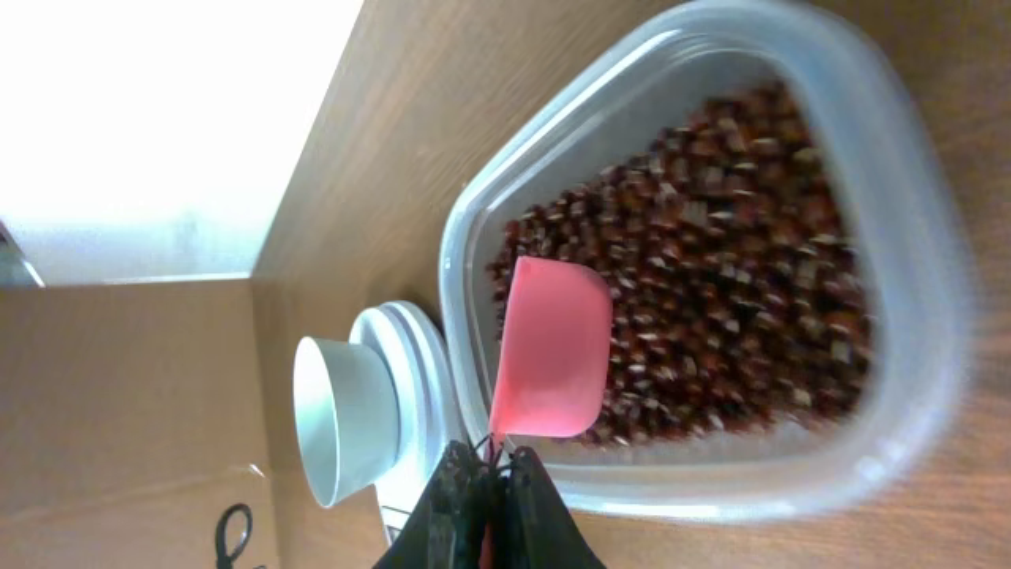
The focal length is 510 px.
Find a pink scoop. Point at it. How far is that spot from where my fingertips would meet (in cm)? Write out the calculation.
Where the fingertips would meet: pixel (500, 472), depth ≈ 9.5 cm
Pink scoop: pixel (556, 334), depth ≈ 10.5 cm
Forward = object depth − fingertip depth = 10.5 − 9.5 = 1.0 cm
Right of the fingertips ≈ 1.2 cm
Down from the fingertips ≈ -2.5 cm
Straight-line distance = √(forward² + right² + down²) = √(1.0² + 1.2² + (-2.5)²) = 2.9 cm
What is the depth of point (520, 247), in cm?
20.4
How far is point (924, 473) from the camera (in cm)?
14.1
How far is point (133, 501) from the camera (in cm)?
92.6
